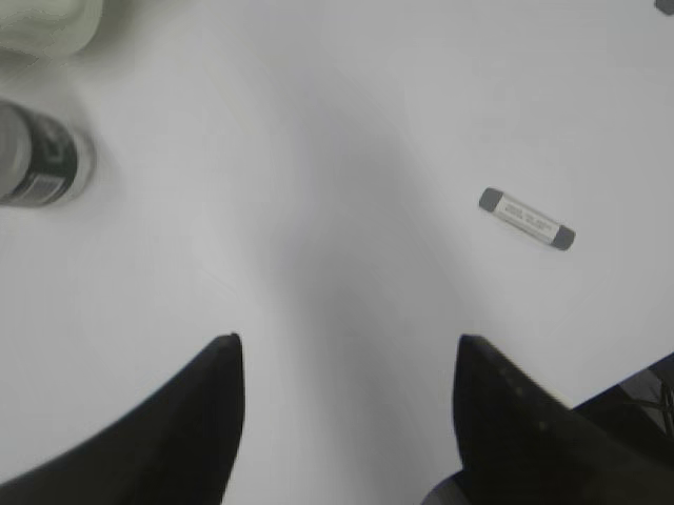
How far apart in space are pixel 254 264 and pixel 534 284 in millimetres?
191

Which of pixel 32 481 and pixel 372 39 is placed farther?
pixel 372 39

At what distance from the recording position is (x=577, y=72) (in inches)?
13.84

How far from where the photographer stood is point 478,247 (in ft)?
1.155

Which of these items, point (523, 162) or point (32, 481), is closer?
point (32, 481)

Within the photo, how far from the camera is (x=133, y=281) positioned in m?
0.337

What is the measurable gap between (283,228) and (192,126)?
0.088 meters

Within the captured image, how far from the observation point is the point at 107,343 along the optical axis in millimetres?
337

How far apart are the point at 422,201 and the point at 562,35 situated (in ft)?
0.476

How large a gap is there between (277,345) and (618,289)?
0.237 metres

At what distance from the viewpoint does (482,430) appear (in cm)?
10.0

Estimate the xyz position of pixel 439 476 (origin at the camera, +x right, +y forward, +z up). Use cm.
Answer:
(7.0, 35.7, -16.6)

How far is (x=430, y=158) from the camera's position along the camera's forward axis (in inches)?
13.66

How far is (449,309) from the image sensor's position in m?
0.352

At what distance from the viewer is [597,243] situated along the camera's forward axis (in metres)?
0.358

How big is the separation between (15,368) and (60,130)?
0.158 metres

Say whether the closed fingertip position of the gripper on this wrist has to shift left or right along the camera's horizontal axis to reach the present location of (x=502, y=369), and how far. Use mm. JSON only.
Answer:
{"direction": "right", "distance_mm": 29}

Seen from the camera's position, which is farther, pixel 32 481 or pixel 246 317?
pixel 246 317

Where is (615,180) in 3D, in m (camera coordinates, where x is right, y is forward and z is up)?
(0.190, 0.357, 0.036)

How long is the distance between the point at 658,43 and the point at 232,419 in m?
0.383

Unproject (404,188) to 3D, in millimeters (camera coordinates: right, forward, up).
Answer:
(45, 347, 30)

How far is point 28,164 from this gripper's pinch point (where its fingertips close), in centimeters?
21.6

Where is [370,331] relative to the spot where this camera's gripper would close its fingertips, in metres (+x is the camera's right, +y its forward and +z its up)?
(0.020, 0.229, -0.035)

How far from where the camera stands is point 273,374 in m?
0.346

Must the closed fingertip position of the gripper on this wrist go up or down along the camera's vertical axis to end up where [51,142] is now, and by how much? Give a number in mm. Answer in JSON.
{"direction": "up", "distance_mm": 80}
